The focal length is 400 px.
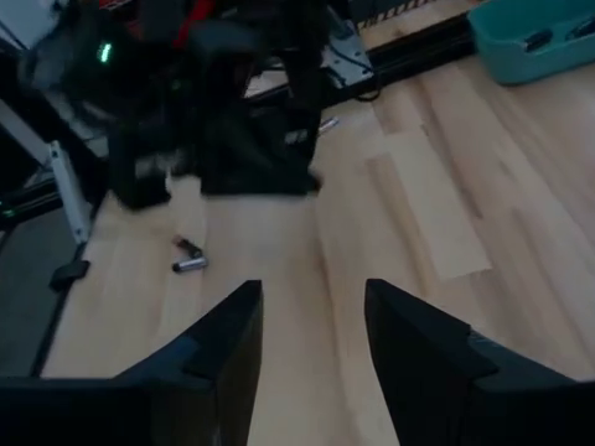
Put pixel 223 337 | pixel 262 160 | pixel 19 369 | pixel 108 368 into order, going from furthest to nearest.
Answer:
1. pixel 19 369
2. pixel 108 368
3. pixel 262 160
4. pixel 223 337

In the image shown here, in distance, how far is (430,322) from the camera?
3.14 inches

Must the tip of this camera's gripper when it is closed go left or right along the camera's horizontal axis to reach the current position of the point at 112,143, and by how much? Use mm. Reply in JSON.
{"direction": "left", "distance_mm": 116}

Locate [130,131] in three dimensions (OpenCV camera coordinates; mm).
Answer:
(-101, -55, 237)

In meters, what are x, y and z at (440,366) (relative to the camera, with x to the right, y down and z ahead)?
(0.023, 0.023, 0.067)

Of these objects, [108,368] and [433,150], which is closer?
[108,368]

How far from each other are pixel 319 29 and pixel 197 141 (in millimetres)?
305

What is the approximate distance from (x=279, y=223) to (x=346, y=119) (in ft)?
0.579

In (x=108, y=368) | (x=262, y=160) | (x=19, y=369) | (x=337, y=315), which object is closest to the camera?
(x=262, y=160)

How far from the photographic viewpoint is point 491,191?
1.244ft

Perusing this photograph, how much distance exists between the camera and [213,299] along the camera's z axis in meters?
0.407

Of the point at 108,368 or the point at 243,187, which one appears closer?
the point at 243,187

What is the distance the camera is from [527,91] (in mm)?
447

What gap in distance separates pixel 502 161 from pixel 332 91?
0.241 m

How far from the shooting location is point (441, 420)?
0.222 feet

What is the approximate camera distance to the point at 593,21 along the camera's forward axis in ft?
1.516

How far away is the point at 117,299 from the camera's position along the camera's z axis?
1.496 feet

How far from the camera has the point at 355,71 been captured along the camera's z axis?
55.0 cm

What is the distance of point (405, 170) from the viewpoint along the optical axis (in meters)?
0.433

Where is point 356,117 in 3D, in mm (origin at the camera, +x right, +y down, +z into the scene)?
(74, -135, 522)

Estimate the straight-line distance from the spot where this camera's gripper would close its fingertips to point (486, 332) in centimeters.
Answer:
24.1

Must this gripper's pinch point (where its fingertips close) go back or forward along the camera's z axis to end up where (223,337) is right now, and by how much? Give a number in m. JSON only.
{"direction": "back", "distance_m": 0.038}

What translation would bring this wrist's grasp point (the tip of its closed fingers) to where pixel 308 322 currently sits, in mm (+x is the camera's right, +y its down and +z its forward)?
(5, 68, 245)

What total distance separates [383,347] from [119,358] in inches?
15.06

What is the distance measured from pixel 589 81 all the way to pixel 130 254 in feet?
1.790

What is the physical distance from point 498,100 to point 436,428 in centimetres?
46.2

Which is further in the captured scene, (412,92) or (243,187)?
(412,92)
